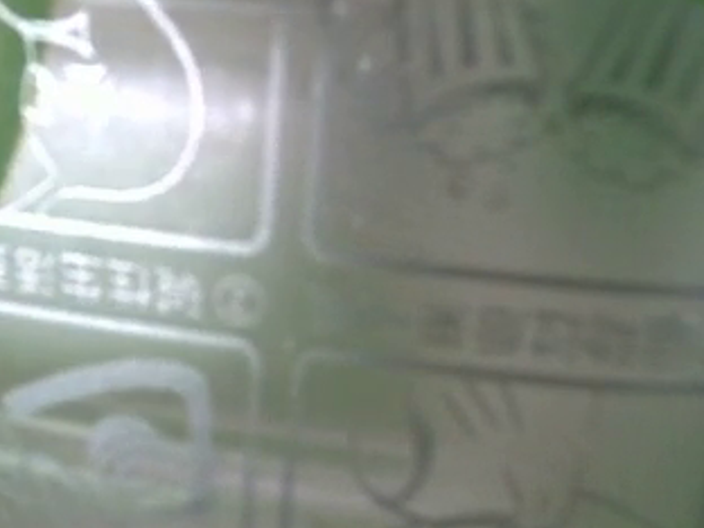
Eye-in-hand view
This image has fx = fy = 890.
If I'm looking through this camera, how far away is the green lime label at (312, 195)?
34 millimetres
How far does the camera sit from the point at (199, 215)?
34 millimetres
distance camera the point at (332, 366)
35 millimetres
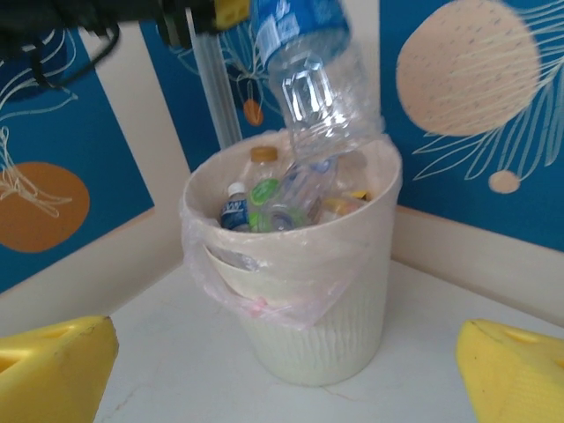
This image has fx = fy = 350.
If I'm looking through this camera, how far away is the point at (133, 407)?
519 millimetres
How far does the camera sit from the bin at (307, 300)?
361 millimetres
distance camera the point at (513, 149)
442 millimetres
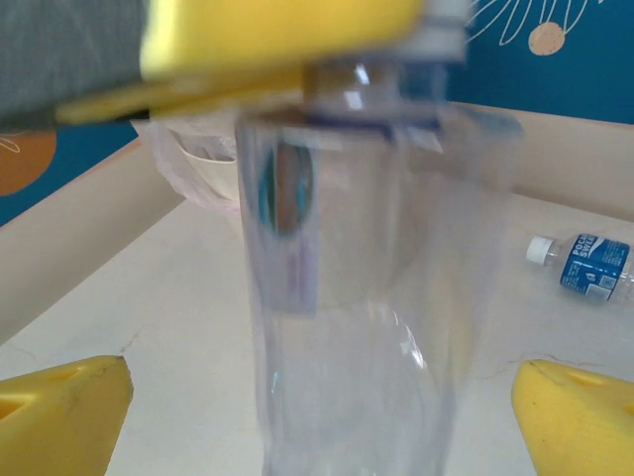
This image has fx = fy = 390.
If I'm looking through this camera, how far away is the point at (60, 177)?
644 millimetres
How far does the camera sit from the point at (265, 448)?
401 millimetres
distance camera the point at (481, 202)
561 millimetres
